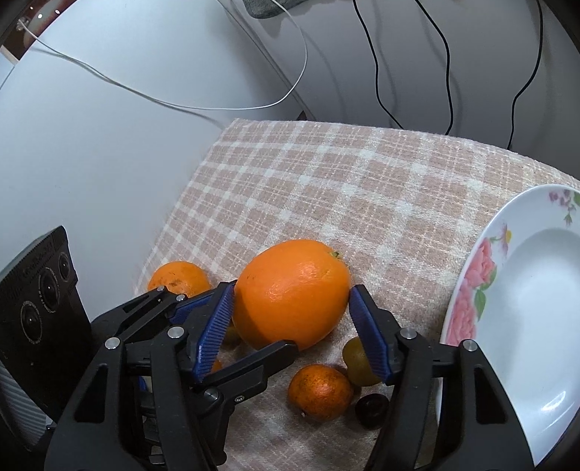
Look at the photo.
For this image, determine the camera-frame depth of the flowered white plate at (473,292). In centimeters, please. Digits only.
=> 8.6
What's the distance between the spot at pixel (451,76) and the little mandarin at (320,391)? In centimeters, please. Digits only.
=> 39.8
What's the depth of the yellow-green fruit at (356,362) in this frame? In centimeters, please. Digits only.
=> 10.6
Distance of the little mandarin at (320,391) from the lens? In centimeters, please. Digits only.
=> 10.1
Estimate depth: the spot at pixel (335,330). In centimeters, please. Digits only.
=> 14.4
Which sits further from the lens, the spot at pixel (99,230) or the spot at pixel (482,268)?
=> spot at pixel (99,230)
